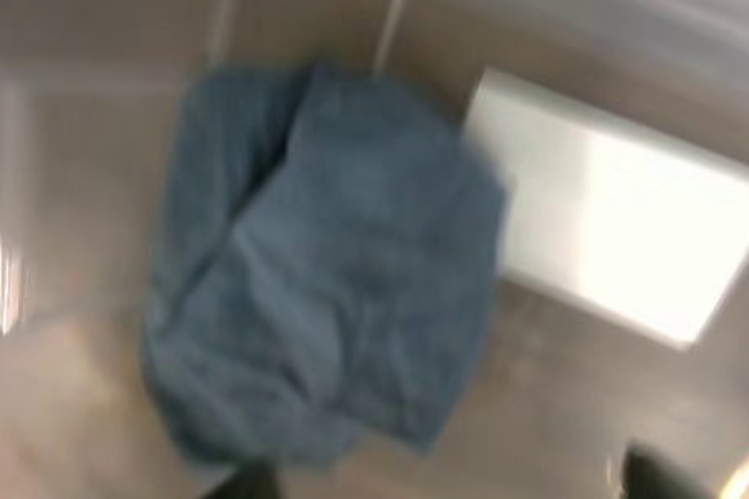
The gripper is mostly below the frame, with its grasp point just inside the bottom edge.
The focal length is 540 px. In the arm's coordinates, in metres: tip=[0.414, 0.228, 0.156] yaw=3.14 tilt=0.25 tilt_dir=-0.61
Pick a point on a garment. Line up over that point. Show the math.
Garment: pixel (319, 256)
Where the gripper would land: (506, 265)
Error right in the picture ≈ -0.066 m
Error up in the picture ≈ 0.015 m
Picture right, in the arm's axes = (cos(yaw), sin(yaw)) = (cos(3.14), sin(3.14)) = (-1.000, 0.002)
Picture up, in the arm's axes = (-sin(yaw), cos(yaw)) = (-0.002, -1.000)
Move = error right × picture right + error up × picture up = -0.066 × (-1.000, 0.002) + 0.015 × (-0.002, -1.000) = (0.066, -0.015) m
Target = tip + move = (0.414, 0.228) + (0.066, -0.015) = (0.480, 0.213) m
Length of the move = √(0.066² + (-0.015)²) = 0.068 m
Lined up to begin with (within 0.02 m)? 0.068 ≥ 0.02, so no
